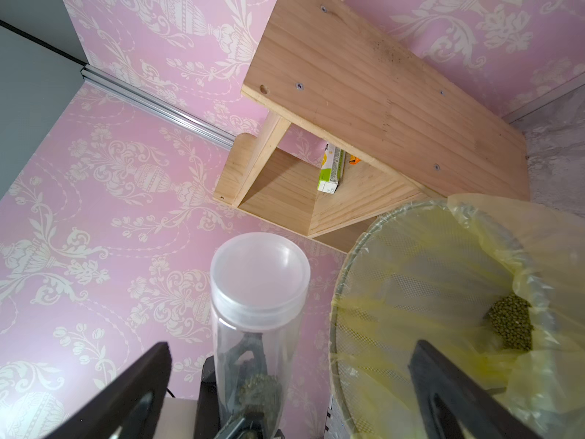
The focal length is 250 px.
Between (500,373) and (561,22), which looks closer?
(500,373)

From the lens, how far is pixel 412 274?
35.3 cm

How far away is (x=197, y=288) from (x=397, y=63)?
67.5cm

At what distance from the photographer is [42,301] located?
22.27 inches

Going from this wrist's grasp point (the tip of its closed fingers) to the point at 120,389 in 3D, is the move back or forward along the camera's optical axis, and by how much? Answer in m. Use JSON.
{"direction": "back", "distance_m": 0.026}

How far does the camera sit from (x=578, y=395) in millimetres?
135

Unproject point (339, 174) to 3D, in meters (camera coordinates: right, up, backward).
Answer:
(0.114, 0.102, -0.593)

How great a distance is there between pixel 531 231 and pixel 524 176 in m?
0.35

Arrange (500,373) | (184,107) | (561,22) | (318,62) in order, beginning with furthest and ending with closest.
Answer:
(184,107) > (561,22) > (500,373) > (318,62)

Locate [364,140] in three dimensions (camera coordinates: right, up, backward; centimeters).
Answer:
(8.8, 9.0, -30.2)

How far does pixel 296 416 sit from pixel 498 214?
2.512 ft

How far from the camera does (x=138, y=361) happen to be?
80 millimetres

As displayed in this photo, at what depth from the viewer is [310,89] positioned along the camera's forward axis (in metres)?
0.29

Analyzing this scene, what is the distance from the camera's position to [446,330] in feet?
1.19

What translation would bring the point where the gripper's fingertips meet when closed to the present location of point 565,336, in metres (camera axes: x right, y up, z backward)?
(0.152, -0.011, -0.044)

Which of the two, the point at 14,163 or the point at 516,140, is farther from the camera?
the point at 14,163

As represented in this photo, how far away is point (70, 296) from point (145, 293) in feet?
0.53

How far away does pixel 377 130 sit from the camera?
0.32m

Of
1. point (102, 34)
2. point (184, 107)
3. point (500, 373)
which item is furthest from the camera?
point (184, 107)

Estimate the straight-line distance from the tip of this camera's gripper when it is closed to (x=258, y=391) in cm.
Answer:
8.8

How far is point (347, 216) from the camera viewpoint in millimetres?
512

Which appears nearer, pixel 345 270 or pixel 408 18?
pixel 345 270

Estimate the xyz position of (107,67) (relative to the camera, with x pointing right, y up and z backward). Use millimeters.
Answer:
(-532, 407, -688)

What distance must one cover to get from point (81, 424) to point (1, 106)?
0.98 meters

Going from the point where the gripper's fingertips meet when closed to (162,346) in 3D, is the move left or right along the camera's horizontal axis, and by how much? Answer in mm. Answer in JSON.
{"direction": "left", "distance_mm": 47}

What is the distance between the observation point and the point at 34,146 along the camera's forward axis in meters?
0.64

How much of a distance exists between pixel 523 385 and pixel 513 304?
29.1 centimetres
